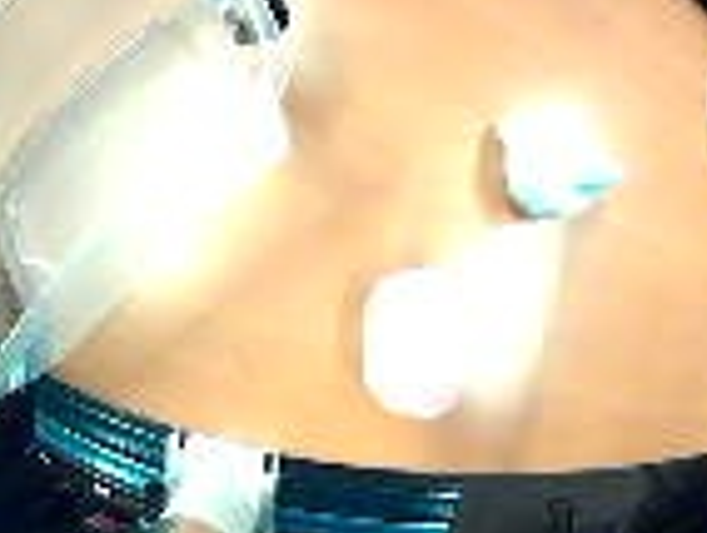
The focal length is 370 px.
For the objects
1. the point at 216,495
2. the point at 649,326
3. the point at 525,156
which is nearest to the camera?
the point at 525,156

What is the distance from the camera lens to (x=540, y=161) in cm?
32.3

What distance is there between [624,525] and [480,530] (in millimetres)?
748

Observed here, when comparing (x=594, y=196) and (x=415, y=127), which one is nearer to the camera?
(x=594, y=196)

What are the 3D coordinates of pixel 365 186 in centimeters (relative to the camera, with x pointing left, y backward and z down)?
(-1.1, -40.3, -8.4)

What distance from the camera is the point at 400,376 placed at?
316 mm

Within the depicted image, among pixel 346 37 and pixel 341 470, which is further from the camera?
pixel 341 470

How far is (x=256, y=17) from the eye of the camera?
0.758ft

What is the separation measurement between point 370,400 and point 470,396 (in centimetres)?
11.3

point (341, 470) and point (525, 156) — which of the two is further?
point (341, 470)

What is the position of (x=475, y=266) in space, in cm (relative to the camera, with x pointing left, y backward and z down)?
(-13.3, -40.2, 0.0)

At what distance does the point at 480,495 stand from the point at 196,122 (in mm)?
1392

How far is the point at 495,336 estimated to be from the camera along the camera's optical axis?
1.321 feet

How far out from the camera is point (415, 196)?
1.321 ft

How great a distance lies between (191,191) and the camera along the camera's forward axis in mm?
377

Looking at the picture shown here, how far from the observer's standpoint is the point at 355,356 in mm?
405

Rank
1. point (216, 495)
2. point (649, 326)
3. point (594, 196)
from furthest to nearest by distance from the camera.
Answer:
point (649, 326) → point (216, 495) → point (594, 196)

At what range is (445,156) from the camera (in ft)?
1.32

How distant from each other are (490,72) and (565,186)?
189mm

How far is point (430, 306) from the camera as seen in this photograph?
314 millimetres

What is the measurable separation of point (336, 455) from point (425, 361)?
0.596ft

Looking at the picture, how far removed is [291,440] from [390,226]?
0.26 m

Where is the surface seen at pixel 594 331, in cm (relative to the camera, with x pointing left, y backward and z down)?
(-29.8, -40.0, 8.7)
